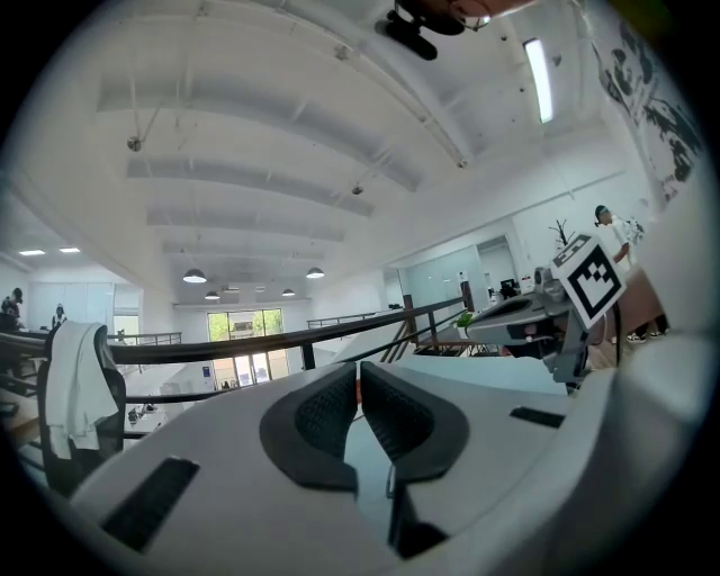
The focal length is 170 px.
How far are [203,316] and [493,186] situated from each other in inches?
356.23

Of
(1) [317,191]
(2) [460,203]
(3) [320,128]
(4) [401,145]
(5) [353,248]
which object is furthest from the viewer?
(5) [353,248]

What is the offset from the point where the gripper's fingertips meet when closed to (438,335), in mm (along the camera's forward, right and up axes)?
(1424, 778, -466)

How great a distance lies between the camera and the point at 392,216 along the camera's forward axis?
4.455 metres

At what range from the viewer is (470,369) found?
0.600 meters

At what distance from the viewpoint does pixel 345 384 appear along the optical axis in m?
0.089

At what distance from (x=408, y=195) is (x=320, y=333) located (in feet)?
14.180

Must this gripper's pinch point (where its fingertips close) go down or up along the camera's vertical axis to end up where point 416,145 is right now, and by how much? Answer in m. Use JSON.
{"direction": "up", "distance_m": 2.690}

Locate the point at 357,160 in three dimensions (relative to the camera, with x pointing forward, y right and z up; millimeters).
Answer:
(2697, -14, 2237)

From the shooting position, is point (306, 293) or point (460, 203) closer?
point (460, 203)

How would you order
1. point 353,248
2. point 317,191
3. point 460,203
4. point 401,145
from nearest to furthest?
point 401,145, point 460,203, point 317,191, point 353,248

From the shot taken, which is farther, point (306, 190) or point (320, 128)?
point (306, 190)

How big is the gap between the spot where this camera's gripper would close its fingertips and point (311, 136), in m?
3.080

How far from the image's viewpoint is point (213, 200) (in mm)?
2820

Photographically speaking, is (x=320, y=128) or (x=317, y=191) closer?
(x=320, y=128)

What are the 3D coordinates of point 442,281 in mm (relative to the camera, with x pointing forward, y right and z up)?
(5128, 2726, 37)

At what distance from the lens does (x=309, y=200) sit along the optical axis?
142.18 inches

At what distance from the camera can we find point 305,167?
9.372 ft

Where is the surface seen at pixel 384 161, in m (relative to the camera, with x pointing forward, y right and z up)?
(2.997, 0.533, 2.473)

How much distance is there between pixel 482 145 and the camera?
2.423 meters

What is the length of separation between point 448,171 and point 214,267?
747.7 centimetres

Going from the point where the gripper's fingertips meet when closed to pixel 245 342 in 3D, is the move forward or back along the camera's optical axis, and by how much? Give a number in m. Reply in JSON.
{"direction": "forward", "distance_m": 0.558}

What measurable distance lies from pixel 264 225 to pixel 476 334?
505.8 centimetres

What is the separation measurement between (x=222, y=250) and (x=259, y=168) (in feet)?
9.814

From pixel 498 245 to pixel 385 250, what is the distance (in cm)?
384.0

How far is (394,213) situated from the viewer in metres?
4.390

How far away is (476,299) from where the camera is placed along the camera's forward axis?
4.472 meters
